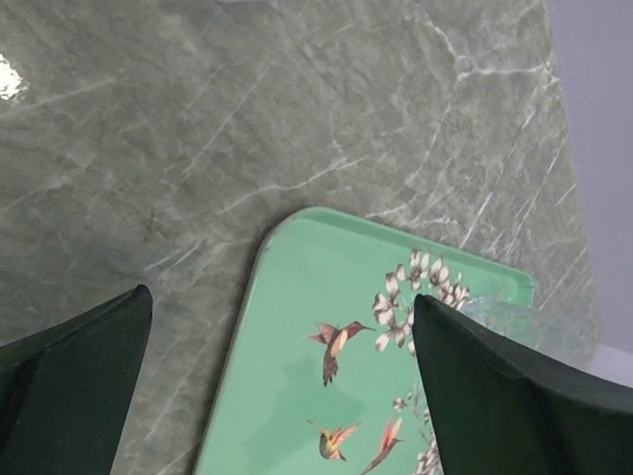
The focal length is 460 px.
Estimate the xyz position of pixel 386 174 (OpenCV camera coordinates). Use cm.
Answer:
(5.6, -5.1, 37.4)

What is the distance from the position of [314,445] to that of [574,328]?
0.619 meters

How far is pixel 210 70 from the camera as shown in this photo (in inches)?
10.01

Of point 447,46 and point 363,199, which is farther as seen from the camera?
point 447,46

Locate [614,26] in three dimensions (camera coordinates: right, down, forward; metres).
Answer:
(0.292, -0.207, 0.462)

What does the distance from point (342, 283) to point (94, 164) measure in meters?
0.205

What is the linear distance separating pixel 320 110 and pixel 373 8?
8.3 centimetres

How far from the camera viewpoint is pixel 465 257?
1.532ft

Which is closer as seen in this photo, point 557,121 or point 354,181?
point 354,181

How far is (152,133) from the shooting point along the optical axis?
9.47 inches

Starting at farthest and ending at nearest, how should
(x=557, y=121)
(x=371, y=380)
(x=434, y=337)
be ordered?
(x=557, y=121) → (x=371, y=380) → (x=434, y=337)

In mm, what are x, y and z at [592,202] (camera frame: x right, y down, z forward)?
(394, -50, 667)

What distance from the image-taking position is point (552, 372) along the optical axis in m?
0.085

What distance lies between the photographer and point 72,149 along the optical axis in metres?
0.216

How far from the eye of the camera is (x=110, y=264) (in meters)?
0.242

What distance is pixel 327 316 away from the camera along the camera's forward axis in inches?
14.24

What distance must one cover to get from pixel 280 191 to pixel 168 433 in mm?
175

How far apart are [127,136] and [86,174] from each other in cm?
2.8

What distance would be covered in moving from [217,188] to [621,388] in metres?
0.232

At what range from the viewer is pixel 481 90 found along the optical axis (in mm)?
437

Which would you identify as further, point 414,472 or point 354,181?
point 414,472

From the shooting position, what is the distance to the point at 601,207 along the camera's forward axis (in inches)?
26.18

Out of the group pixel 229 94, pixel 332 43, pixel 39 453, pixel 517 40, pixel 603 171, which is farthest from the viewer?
pixel 603 171
